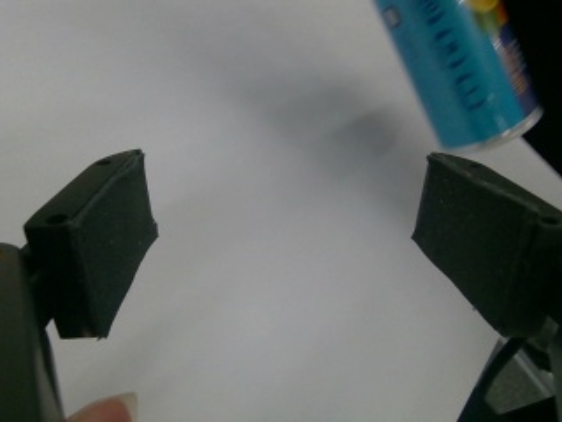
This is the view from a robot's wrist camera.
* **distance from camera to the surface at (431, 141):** 37 centimetres
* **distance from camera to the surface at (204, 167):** 22 centimetres
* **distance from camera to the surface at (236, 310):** 19 centimetres
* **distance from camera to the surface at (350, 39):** 40 centimetres
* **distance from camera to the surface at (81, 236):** 7 centimetres
